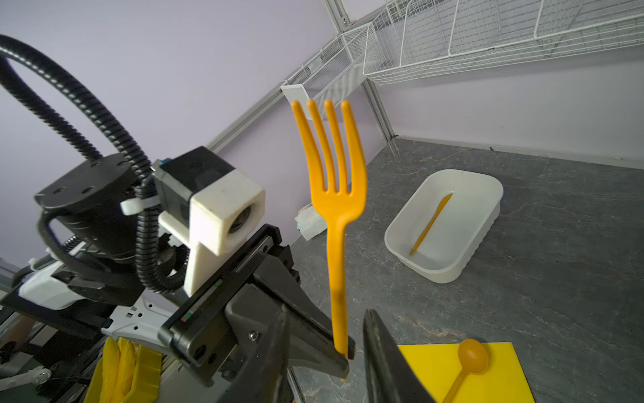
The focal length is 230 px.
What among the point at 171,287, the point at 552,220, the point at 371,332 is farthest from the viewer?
the point at 552,220

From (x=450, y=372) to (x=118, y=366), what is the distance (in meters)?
0.855

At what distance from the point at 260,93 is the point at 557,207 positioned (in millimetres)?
735

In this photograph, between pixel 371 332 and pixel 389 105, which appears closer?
pixel 371 332

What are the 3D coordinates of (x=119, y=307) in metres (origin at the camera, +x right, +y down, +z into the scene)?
(-0.341, 0.175, 0.374)

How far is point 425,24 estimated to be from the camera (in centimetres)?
54.2

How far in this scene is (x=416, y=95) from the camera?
0.716 metres

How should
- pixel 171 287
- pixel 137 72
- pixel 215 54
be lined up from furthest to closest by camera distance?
pixel 215 54, pixel 137 72, pixel 171 287

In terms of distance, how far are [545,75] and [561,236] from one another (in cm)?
29.7

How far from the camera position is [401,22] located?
0.574 metres

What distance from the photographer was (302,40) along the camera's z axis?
682 millimetres

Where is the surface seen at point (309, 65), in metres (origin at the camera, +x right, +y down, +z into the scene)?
(-0.049, -0.368, 0.692)

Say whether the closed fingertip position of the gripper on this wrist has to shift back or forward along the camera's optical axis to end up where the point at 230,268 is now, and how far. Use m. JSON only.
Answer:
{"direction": "forward", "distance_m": 0.069}

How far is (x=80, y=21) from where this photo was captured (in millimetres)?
460

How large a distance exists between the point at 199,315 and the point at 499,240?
521 mm

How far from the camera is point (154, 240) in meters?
0.131

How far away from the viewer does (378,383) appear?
0.197ft

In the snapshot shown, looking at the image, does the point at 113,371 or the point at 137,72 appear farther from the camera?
the point at 113,371

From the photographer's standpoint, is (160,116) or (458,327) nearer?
(458,327)

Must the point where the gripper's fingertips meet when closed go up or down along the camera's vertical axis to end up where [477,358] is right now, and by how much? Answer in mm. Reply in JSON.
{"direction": "down", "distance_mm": 180}

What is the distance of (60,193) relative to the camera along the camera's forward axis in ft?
0.480

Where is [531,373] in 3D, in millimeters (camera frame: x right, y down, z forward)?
(286, 234, 313)

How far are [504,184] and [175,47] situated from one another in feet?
2.721

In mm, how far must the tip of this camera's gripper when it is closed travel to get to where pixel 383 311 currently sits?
438

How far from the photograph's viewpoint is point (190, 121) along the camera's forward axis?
1.937 feet

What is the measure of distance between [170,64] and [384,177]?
2.155 feet

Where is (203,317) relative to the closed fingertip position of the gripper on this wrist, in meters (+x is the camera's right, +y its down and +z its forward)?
(-0.072, 0.019, 0.041)
